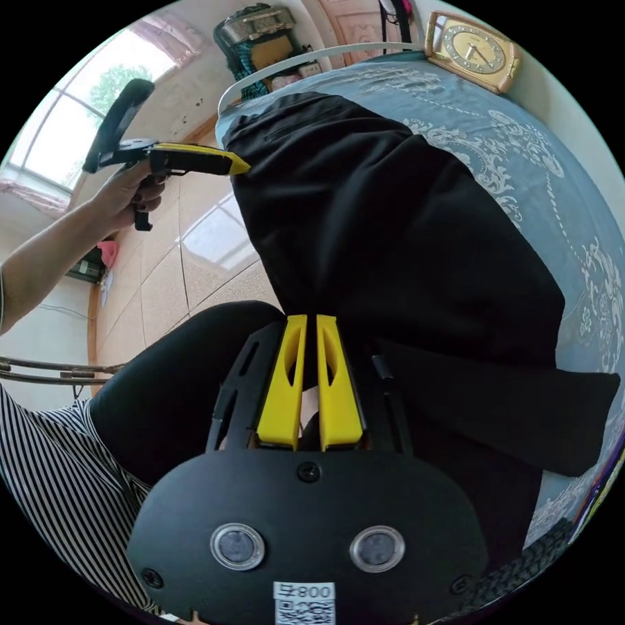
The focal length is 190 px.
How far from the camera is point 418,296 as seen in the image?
0.169m

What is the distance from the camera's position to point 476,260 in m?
0.138

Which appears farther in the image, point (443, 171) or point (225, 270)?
point (225, 270)

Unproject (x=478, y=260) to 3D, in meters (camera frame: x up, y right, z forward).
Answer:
(0.050, 0.151, 0.136)

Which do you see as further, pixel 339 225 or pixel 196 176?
pixel 196 176

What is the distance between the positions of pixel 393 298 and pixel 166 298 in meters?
1.454

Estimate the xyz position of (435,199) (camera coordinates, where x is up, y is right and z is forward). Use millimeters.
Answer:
(114, 122, 153)

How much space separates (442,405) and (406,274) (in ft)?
0.445

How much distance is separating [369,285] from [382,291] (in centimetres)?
1.4

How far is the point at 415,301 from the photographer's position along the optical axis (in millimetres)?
171

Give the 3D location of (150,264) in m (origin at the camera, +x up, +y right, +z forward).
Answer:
(0.444, -1.422, 1.331)

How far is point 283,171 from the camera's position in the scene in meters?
0.224

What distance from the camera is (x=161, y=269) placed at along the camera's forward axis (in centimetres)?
123.2

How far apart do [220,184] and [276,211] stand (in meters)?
1.469

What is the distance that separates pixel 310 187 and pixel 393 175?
10.1 cm

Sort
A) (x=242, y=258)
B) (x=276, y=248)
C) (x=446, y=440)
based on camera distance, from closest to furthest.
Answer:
(x=446, y=440), (x=276, y=248), (x=242, y=258)

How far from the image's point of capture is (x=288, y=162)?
8.69 inches

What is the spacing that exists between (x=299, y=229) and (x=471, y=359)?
0.238 meters

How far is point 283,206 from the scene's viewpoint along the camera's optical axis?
8.87 inches

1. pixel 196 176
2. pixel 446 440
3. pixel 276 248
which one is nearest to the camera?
pixel 446 440

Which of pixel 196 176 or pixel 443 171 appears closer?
pixel 443 171

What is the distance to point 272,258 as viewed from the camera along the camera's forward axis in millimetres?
223

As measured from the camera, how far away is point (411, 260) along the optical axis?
0.564ft
